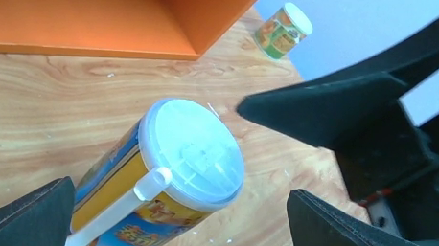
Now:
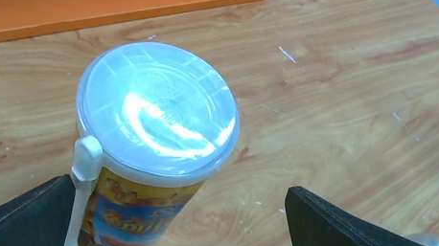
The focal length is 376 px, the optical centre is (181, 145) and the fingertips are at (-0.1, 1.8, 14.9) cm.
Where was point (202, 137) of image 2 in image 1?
[228, 178]
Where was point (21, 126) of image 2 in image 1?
out of view
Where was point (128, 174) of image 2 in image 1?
[182, 198]
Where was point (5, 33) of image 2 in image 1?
out of view
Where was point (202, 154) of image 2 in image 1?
[228, 190]
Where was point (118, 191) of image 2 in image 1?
[158, 211]
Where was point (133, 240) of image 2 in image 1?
out of view
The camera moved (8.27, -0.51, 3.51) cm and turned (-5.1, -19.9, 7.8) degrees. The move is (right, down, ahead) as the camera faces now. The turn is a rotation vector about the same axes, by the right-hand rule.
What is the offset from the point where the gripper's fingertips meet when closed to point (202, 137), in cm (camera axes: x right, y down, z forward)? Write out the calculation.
Match in image 1: (228, 178)
Lens distortion: small
Corrected for the turn = (228, 178) rotated by (5.1, 19.9, -7.8) degrees = (374, 129)
Shift in x = 374 − 202 = 172 px
Pixels from centre = 374 − 181 = 193 px
Depth = (focal length × move right − pixels from centre × move ahead) ÷ shift = (376 × 8.27 − 193 × 3.51) ÷ 172 = (3109.52 − 677.43) ÷ 172 = 2432.09 ÷ 172 = 14.1 cm
Right of the camera = (x − centre x) × depth ÷ focal length = (202 − 181) × 14.1 ÷ 376 = 0.8 cm
Down from the camera = (y − centre y) × depth ÷ focal length = (137 − 145) × 14.1 ÷ 376 = -0.3 cm
Offset = (right, down, depth) − fingertips = (0.8, -0.3, 14.1) − (-0.1, 1.8, 14.9) = (0.9, -2.1, -0.8) cm
Is that point where the fingertips would close? no
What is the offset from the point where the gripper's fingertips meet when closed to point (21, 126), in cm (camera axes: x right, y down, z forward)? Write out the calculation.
Match in image 1: out of view, so can't triangulate
Estimated depth ≈ 28.0 cm
Right of the camera = (x − centre x) × depth ÷ focal length = (21 − 181) × 28.0 ÷ 376 = -11.9 cm
Down from the camera = (y − centre y) × depth ÷ focal length = (126 − 145) × 28.0 ÷ 376 = -1.4 cm
Offset = (right, down, depth) − fingertips = (-11.9, -1.4, 28.0) − (-0.1, 1.8, 14.9) = (-11.8, -3.2, 13.1) cm
Is that point where the fingertips would close? no
